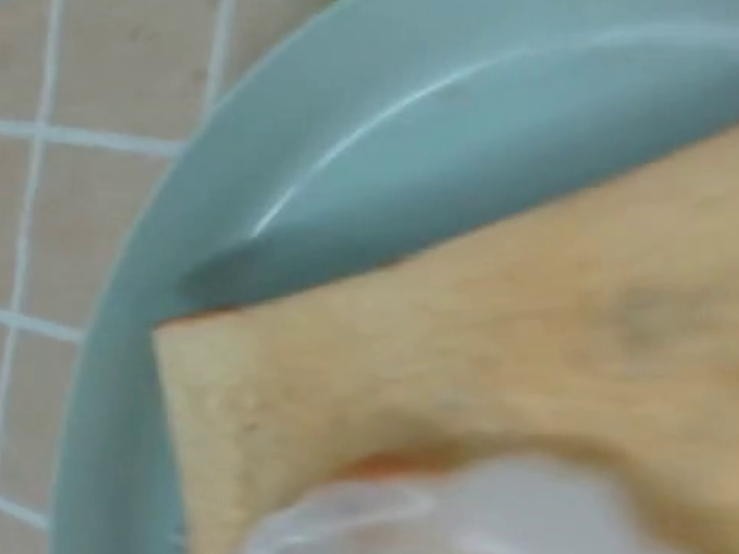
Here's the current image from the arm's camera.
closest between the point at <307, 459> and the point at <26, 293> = The point at <307, 459>
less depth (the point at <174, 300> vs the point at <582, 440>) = The point at <582, 440>
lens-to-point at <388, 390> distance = 0.215 metres
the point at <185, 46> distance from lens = 0.285 metres
